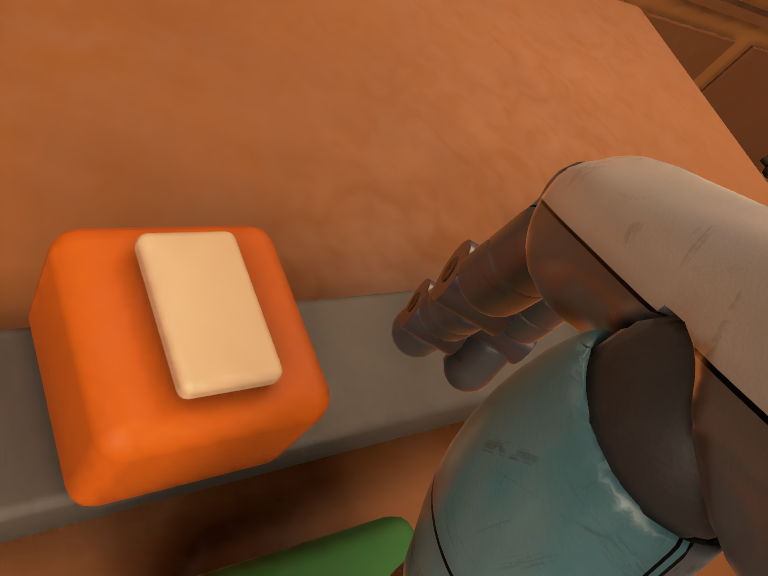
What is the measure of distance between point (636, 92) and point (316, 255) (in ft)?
1.53

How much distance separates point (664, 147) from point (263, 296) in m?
0.54

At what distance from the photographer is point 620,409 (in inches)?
3.62

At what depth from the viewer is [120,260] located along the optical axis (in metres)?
0.20

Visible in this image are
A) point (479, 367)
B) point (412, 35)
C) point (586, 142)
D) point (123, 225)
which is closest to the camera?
point (479, 367)

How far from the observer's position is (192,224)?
0.32 m

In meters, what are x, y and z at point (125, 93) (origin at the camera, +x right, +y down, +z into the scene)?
(-0.125, -0.094, 0.343)

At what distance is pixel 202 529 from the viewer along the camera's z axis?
0.820 feet

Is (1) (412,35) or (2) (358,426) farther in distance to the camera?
(1) (412,35)

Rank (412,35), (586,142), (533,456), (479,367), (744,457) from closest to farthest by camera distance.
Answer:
(744,457) < (533,456) < (479,367) < (412,35) < (586,142)

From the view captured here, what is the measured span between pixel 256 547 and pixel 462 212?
243mm

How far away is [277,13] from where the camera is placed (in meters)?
0.44

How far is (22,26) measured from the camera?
33.2 centimetres

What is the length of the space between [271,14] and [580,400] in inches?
15.89

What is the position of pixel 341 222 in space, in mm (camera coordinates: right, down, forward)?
(-22, -34, 372)

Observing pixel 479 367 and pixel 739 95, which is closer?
pixel 479 367

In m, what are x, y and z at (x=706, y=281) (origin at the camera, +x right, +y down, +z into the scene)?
(0.043, -0.001, 0.094)

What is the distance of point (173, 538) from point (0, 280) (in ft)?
0.37

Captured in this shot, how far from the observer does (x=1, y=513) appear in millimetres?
195

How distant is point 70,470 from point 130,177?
161mm

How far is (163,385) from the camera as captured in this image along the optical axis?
18.4cm

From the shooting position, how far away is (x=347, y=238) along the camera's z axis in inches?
14.47
